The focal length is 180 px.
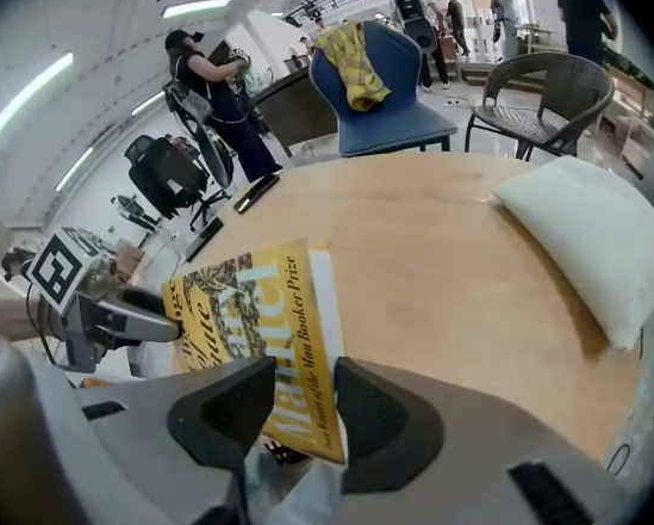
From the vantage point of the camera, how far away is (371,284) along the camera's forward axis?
8.60 inches

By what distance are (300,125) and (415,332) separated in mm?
1946

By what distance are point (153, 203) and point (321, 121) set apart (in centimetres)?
182.5

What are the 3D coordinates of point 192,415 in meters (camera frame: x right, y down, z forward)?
(-0.038, 0.044, 0.033)

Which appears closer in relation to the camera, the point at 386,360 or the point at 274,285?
the point at 274,285

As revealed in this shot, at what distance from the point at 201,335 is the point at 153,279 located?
2.850 metres

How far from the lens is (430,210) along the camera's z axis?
0.245 metres

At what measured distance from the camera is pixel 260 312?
0.335ft

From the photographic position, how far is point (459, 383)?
12.8 cm

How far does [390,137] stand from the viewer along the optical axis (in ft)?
1.588

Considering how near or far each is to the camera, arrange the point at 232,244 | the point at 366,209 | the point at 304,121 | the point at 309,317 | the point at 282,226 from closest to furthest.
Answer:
1. the point at 309,317
2. the point at 366,209
3. the point at 282,226
4. the point at 232,244
5. the point at 304,121

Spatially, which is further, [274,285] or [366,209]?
[366,209]

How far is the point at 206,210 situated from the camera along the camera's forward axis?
1.841m

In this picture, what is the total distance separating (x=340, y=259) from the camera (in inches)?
10.13

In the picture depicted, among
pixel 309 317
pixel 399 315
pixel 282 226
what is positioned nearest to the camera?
pixel 309 317

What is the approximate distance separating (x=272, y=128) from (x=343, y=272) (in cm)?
203.3

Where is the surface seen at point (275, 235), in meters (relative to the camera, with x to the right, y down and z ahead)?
(-0.102, -0.055, 0.350)

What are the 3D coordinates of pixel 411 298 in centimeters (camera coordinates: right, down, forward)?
(9.4, 3.9, 19.1)

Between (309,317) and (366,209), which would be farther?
(366,209)

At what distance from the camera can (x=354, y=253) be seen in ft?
0.832

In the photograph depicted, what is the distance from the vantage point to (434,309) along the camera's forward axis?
175 mm

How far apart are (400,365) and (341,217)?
0.774 feet

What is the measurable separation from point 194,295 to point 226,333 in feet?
0.158
